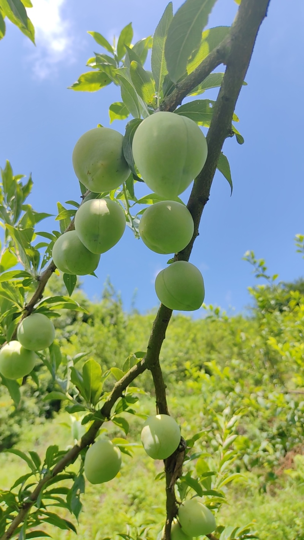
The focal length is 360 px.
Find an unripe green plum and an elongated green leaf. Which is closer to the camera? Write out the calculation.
Unripe green plum: pixel (169, 152), depth ~ 20.1 cm
Elongated green leaf: pixel (160, 48), depth ~ 24.1 cm
Compare the depths: 20.1 < 24.1
Closer: unripe green plum
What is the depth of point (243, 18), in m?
0.19
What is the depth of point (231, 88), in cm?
20.2
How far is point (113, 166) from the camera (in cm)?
23.4
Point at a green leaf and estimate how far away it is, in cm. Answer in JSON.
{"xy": [129, 142], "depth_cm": 23.5}
